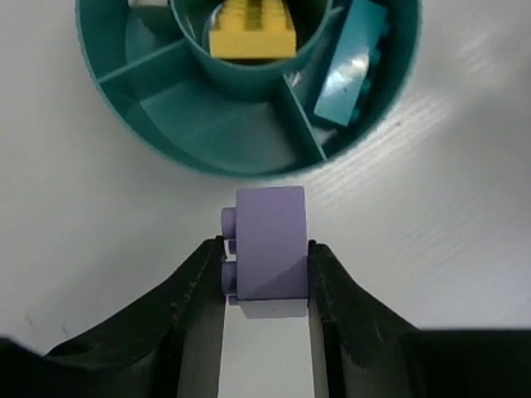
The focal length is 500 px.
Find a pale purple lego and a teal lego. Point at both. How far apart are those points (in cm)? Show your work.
Pale purple lego: pixel (266, 227), depth ~ 14.0 cm
Teal lego: pixel (346, 87), depth ~ 25.3 cm
Gap across the image ~ 7.1 cm
Depth gap = 25.3 - 14.0 = 11.3 cm
Total distance = sqrt(gap across the image**2 + depth gap**2) = sqrt(7.1**2 + 11.3**2) = 13.3 cm
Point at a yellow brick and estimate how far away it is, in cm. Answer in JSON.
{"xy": [252, 28], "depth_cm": 19.4}
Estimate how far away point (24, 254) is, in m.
0.30
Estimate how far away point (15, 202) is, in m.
0.30
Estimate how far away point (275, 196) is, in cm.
14.2
